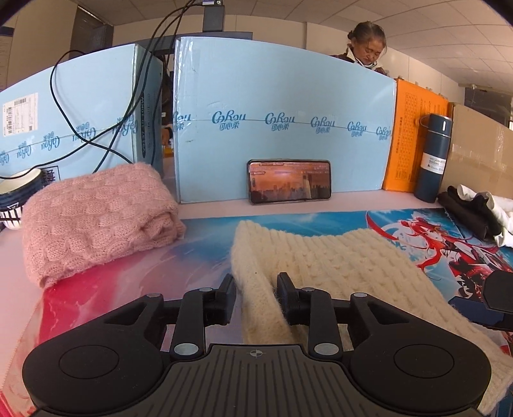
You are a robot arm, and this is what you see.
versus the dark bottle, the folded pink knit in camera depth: closer
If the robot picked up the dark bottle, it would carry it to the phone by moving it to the left in the frame.
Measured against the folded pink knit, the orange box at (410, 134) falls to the right in the image.
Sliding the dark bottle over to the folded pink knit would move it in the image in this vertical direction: down.
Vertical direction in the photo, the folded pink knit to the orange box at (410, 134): up.
